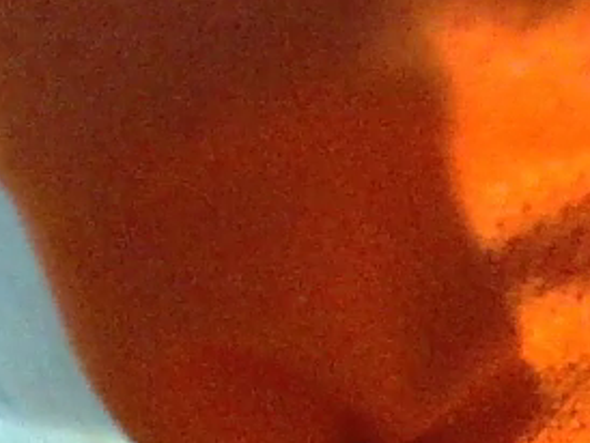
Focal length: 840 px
The actual distance between the orange fabric @ (x=332, y=334) and point (x=229, y=145) is close to 22 millimeters.
The camera is separated from the orange fabric @ (x=332, y=334) by 87 millimeters.
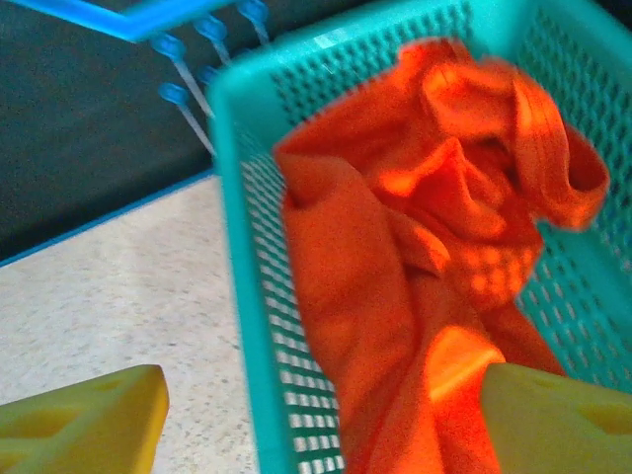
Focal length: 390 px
The actual distance between the basket @ (x=259, y=257) and the orange t-shirt @ (x=395, y=247) is close to 77 millimeters.
The camera is separated from the orange t-shirt @ (x=395, y=247) by 207 millimeters.
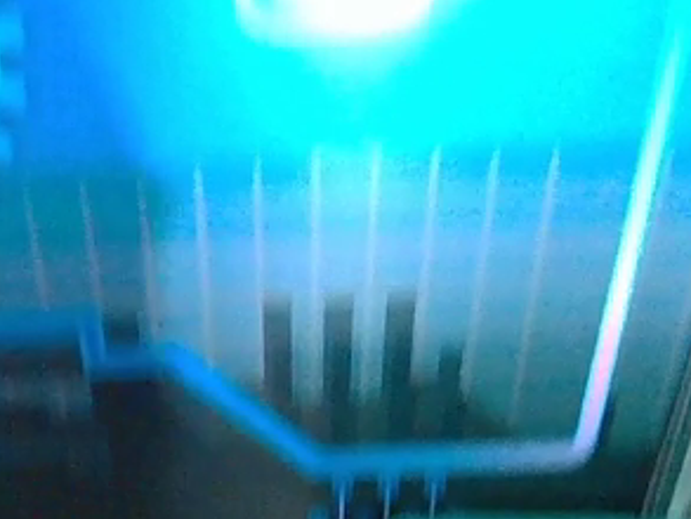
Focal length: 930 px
The actual distance between point (x=88, y=15) and point (x=538, y=237) is close to 321 millimeters.
The camera is separated from point (x=277, y=373) by 670 millimeters.
